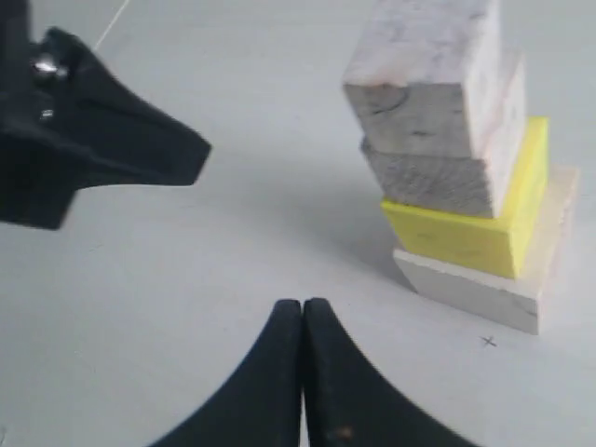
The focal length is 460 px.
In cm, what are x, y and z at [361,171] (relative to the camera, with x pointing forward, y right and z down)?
(41.2, 5.8, -3.0)

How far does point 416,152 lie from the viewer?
176 mm

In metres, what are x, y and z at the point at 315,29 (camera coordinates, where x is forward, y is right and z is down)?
(0.528, 0.021, -0.201)

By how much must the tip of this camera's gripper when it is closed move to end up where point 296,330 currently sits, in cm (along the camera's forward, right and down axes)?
(-2.2, -0.2, -0.7)

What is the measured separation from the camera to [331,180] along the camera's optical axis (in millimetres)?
423

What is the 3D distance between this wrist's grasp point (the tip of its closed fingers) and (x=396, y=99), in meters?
0.083

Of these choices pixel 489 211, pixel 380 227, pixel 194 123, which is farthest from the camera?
pixel 194 123

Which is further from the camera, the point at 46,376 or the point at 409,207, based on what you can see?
the point at 46,376

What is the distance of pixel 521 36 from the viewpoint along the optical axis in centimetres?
40.1

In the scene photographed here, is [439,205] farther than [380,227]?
No

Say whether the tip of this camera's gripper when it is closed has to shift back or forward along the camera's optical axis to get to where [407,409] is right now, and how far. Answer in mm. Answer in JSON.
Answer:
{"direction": "back", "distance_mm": 50}

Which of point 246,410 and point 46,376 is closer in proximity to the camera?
point 246,410

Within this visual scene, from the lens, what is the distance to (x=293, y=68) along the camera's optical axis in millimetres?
515

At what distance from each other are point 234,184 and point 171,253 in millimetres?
95

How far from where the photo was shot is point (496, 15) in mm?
151

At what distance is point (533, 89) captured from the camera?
0.375 metres

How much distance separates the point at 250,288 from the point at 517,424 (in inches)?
8.86

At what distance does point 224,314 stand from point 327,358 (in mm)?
336

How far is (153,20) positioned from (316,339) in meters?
0.717

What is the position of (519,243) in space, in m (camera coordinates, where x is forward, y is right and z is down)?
(0.222, 0.107, 0.018)

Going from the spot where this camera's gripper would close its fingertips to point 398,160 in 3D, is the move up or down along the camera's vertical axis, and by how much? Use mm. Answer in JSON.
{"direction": "up", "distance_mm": 52}

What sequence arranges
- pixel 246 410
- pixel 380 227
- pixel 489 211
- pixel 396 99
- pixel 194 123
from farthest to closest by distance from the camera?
pixel 194 123
pixel 380 227
pixel 489 211
pixel 396 99
pixel 246 410

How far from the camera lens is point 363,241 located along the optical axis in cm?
38.0

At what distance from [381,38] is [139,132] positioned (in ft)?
0.400

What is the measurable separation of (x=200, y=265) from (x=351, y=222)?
156mm

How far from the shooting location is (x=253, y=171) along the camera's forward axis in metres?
0.471

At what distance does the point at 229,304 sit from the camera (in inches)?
16.16
